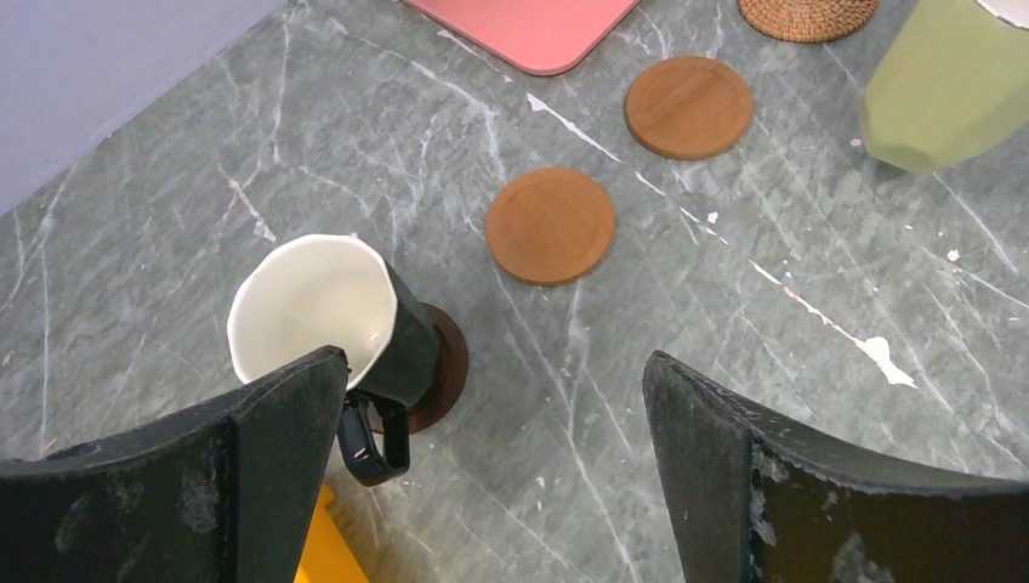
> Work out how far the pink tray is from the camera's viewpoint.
around 17.1 inches
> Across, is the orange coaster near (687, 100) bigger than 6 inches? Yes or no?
no
